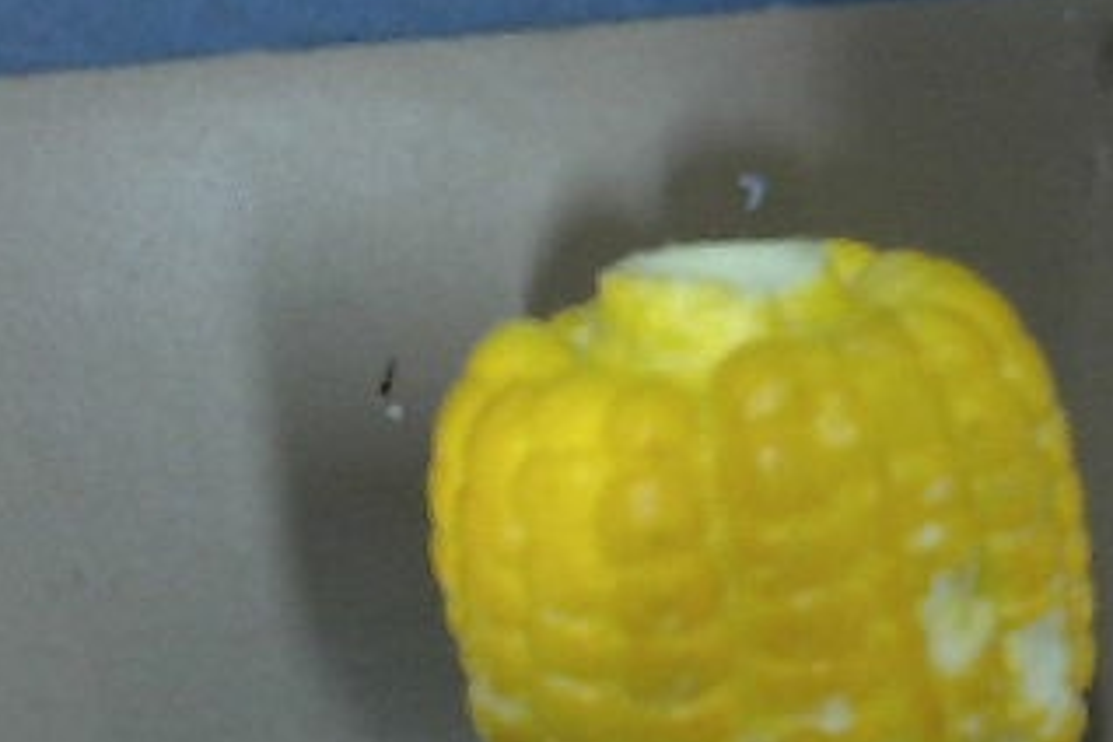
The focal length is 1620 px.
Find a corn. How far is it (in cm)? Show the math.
Position in the image: (764, 533)
Edges: (460, 645), (1090, 645)
Apparent size = 1090 − 460 = 630 px
True size ≈ 5.0 cm
Depth = focal length × true size ÷ apparent size = 1620 × 5.0 ÷ 630 = 12.9 cm
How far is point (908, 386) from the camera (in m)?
0.123
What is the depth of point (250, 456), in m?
0.167
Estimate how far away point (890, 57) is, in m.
0.160
